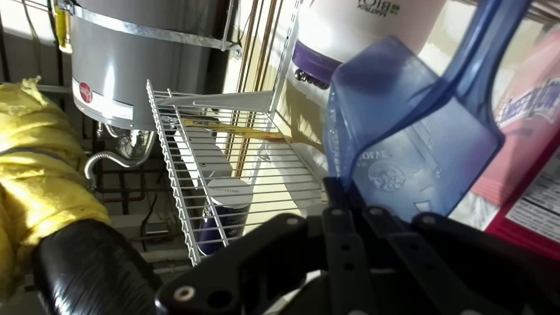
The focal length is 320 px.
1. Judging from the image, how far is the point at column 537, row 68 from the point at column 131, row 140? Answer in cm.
148.8 centimeters
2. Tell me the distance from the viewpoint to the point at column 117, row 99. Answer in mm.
1120 millimeters
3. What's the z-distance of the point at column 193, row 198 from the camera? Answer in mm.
585 millimeters
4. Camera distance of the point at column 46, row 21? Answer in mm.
1786 millimeters
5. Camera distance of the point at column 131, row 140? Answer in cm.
143.5 centimeters
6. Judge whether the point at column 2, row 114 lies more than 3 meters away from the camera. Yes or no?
No
